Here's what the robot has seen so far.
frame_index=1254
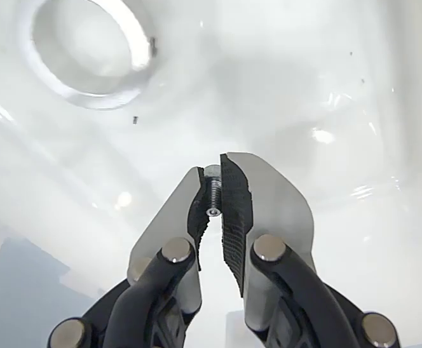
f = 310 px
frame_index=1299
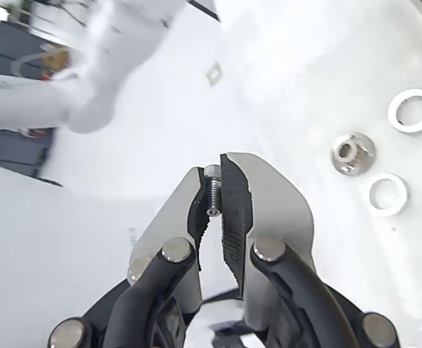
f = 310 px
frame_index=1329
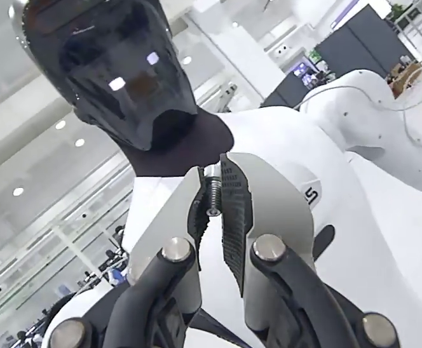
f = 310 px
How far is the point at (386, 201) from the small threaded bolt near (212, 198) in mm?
2886 millimetres.
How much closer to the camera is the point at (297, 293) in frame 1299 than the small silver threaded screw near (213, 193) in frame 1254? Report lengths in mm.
50 millimetres.
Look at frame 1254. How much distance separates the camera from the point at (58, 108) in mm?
150 millimetres.
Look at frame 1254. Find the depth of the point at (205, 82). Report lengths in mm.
133 millimetres.
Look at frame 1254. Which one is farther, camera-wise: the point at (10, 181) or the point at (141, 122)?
The point at (10, 181).
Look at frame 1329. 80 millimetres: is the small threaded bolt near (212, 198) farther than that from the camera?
Yep.
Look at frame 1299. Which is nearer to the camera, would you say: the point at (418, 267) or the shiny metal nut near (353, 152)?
The point at (418, 267).
